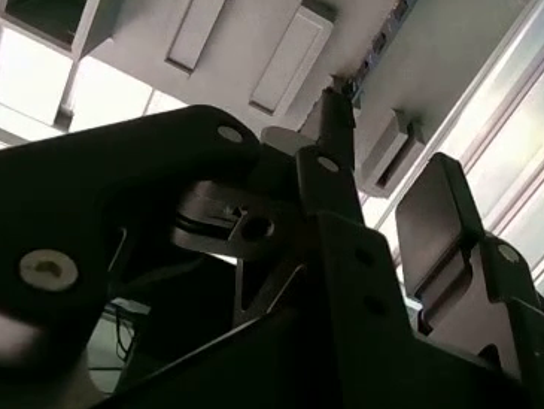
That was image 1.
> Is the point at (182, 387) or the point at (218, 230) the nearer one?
point at (182, 387)
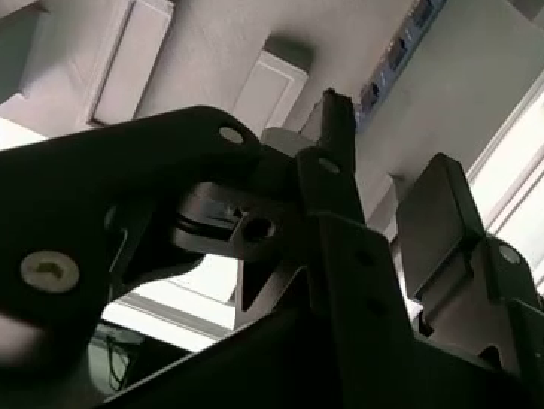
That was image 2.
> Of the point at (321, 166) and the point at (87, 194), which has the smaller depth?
point at (87, 194)
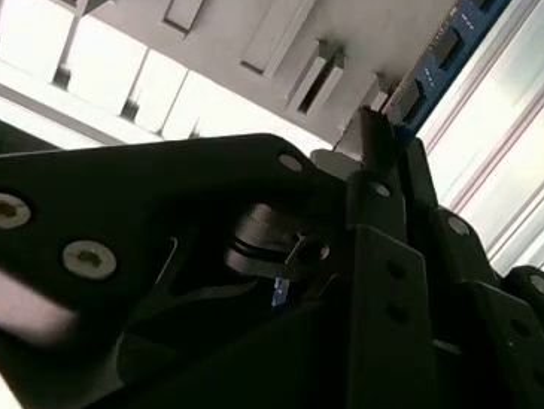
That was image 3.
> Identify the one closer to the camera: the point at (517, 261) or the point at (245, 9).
point at (245, 9)
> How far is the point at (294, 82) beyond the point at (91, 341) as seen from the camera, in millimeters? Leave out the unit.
240
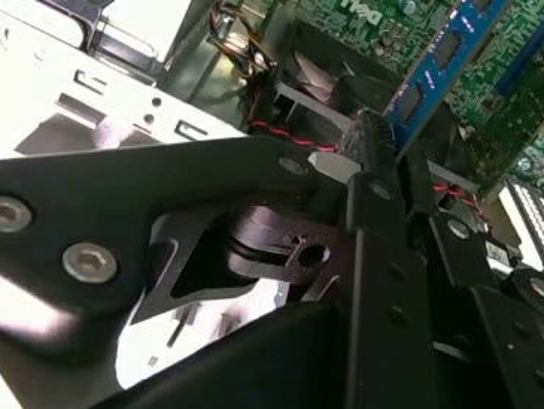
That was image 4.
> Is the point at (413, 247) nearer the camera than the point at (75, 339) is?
No.
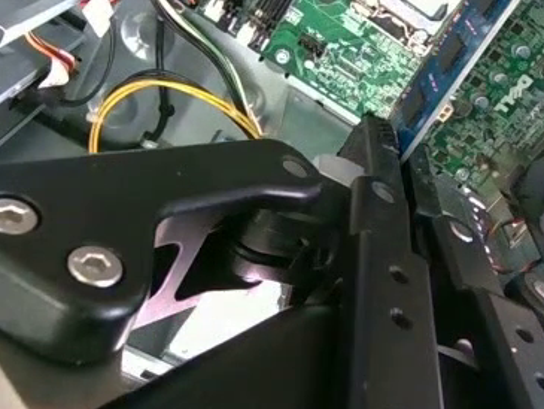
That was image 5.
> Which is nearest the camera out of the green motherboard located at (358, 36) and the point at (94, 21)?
point at (94, 21)
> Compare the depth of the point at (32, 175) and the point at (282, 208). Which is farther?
point at (282, 208)
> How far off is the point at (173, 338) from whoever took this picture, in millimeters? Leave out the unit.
256
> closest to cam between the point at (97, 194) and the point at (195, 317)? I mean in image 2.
point at (97, 194)
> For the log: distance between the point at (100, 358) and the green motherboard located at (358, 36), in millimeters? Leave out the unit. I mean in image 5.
277
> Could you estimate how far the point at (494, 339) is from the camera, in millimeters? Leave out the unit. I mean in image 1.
95
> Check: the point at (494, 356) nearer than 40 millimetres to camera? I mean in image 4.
No.
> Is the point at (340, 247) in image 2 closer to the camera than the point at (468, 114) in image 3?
Yes.
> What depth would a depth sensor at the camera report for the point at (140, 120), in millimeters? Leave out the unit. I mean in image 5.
373
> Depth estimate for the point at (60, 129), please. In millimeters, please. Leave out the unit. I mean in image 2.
228
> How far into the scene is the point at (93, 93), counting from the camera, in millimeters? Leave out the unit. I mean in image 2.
205
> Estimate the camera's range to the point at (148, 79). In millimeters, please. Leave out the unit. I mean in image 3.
334
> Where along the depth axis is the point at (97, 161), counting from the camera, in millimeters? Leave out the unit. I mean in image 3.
93
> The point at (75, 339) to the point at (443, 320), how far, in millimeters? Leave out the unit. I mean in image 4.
62
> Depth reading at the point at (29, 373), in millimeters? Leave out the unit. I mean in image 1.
70
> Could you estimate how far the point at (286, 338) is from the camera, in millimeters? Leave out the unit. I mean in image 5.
83
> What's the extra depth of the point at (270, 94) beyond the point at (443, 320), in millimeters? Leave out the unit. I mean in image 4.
125
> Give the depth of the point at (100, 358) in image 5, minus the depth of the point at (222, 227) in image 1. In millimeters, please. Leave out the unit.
-31
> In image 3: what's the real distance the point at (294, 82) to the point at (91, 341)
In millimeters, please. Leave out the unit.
256
